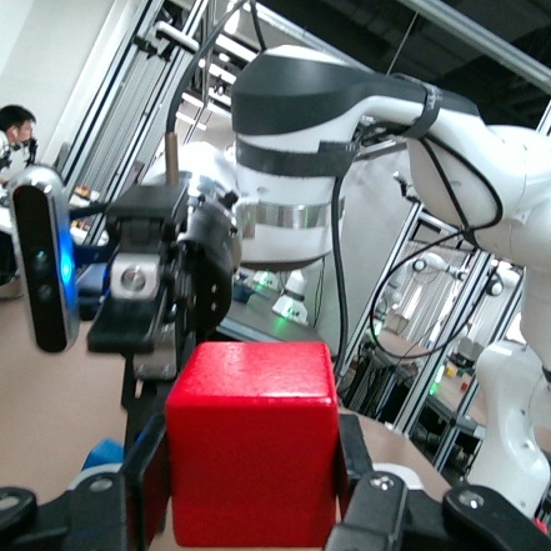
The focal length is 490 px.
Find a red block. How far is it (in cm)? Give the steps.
Position in the image: (251, 459)
Edge pixels: (168, 444), (337, 444)
Apparent span = 337 - 168 = 169 px
Actual span: about 4.9 cm
Depth = focal length * actual span / apparent span = 490 * 4.9 / 169 = 14.2 cm
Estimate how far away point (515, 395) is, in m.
0.800
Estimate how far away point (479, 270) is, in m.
1.539
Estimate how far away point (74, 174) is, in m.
1.158
